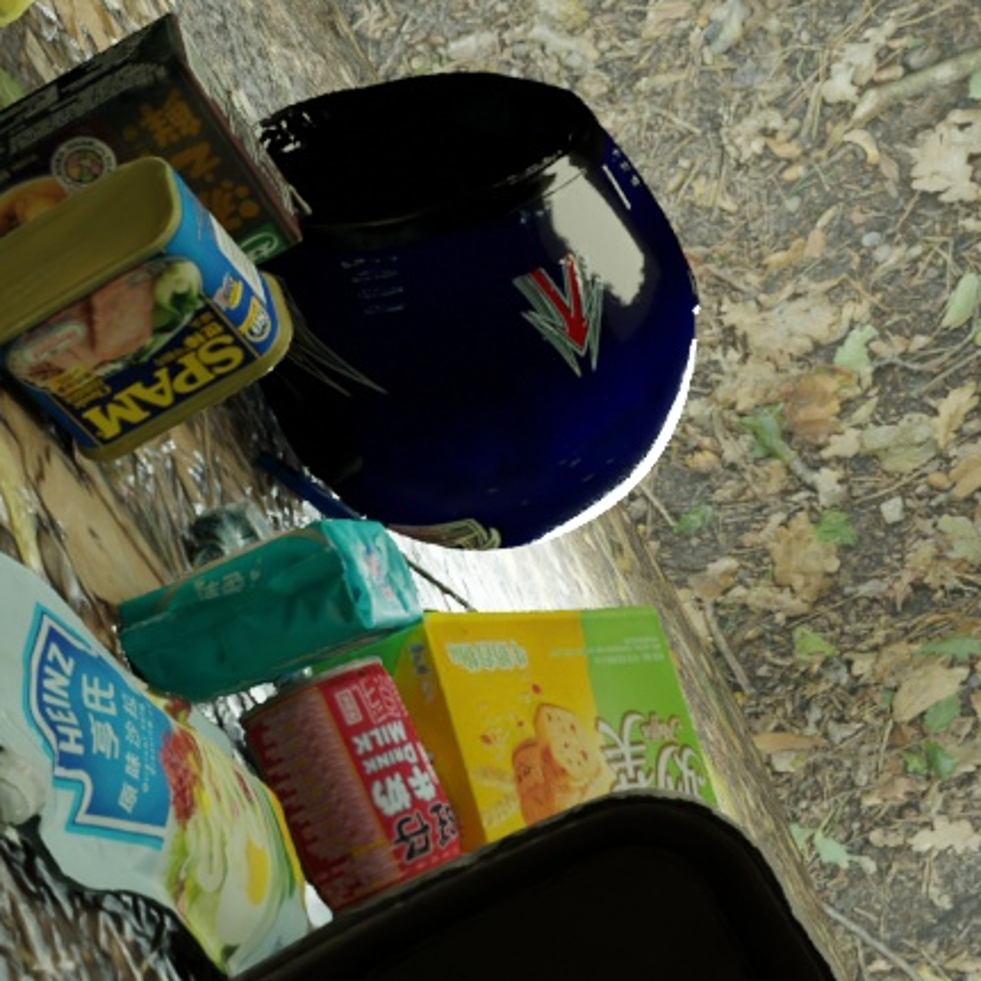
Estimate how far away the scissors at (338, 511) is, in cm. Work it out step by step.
Opposite edges: (257, 454), (472, 608)
True size parallel to the image plane: about 14.1 cm
Size in pixels = sqrt((472 - 257)^2 + (608 - 454)^2) = 264 px
Focal length: about 2090 px
Distance from the camera = focal length * true size / size in pixels = 2090 * 14.1 / 264 = 111.6 cm
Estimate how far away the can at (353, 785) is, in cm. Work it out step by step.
Opposite edges: (303, 678), (401, 884)
True size parallel to the image plane: about 9.3 cm
Size in pixels = sqrt((401 - 303)^2 + (884 - 678)^2) = 228 px
Distance from the camera = focal length * true size / size in pixels = 2090 * 9.3 / 228 = 85.2 cm
